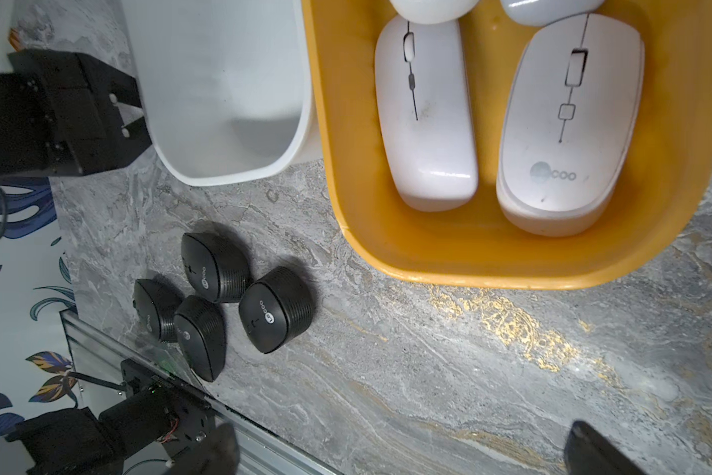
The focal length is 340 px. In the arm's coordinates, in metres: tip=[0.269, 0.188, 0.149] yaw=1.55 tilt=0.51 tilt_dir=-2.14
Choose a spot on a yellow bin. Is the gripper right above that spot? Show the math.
Yellow bin: at (462, 247)
Spot straight below the gripper: (503, 291)
Error right in the image ≈ -0.022 m
Error up in the image ≈ 0.031 m
Image right, in the arm's axes = (cos(yaw), sin(yaw)) = (cos(1.55), sin(1.55)) = (0.021, 1.000)
Image up, in the arm's axes = (-sin(yaw), cos(yaw)) = (-1.000, 0.021)
Move = error right * image right + error up * image up = -0.022 * (0.021, 1.000) + 0.031 * (-1.000, 0.021) = (-0.031, -0.021) m
Target = tip + move = (0.269, 0.188) + (-0.031, -0.021) = (0.238, 0.167) m
Length of the move = sqrt((-0.031)^2 + (-0.021)^2) = 0.037 m
Lined up (within 0.02 m)? 0.037 >= 0.02, so no
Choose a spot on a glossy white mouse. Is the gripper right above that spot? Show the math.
Glossy white mouse: at (421, 73)
Spot straight below the gripper: (503, 291)
Error right in the image ≈ -0.046 m
Error up in the image ≈ 0.120 m
Image right, in the arm's axes = (cos(yaw), sin(yaw)) = (cos(1.55), sin(1.55)) = (0.021, 1.000)
Image up, in the arm's axes = (-sin(yaw), cos(yaw)) = (-1.000, 0.021)
Move = error right * image right + error up * image up = -0.046 * (0.021, 1.000) + 0.120 * (-1.000, 0.021) = (-0.121, -0.043) m
Target = tip + move = (0.269, 0.188) + (-0.121, -0.043) = (0.148, 0.145) m
Length of the move = sqrt((-0.121)^2 + (-0.043)^2) = 0.128 m
Lined up (within 0.02 m)? 0.128 >= 0.02, so no
